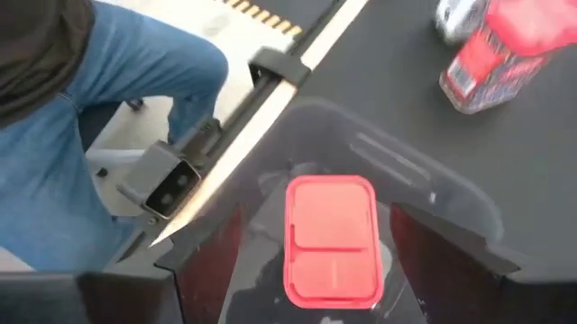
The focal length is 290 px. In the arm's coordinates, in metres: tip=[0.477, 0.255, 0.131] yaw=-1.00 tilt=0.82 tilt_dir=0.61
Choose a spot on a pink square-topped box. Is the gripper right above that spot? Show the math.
Pink square-topped box: at (333, 242)
Going straight down, the gripper lands at: (313, 236)
Offset right in the image ≈ 0.010 m
Offset up in the image ≈ -0.003 m
Image right, in the arm's axes = (cos(yaw), sin(yaw)) = (cos(-1.00), sin(-1.00)) = (0.540, -0.841)
Image up, in the arm's axes = (-sin(yaw), cos(yaw)) = (0.841, 0.540)
Move = offset right × image right + offset up × image up = 0.010 × (0.540, -0.841) + (-0.003) × (0.841, 0.540) = (0.003, -0.010) m
Target = tip + move = (0.477, 0.255) + (0.003, -0.010) = (0.480, 0.245) m
Length of the move = √(0.003² + (-0.010)²) = 0.010 m
Lined up (within 0.02 m)? 0.010 < 0.02, so yes
